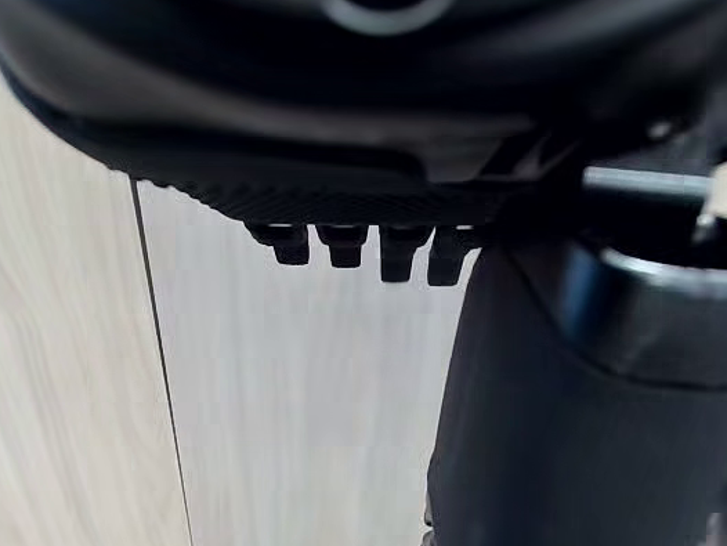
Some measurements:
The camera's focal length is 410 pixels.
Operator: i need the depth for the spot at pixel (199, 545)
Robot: Seen from the camera, the spot at pixel (199, 545) lies at a depth of 60.7 cm.
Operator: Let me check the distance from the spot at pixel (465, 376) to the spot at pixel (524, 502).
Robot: Going straight from the spot at pixel (465, 376) to the spot at pixel (524, 502) covers 2.1 cm.
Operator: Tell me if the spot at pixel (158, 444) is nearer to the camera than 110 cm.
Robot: Yep.
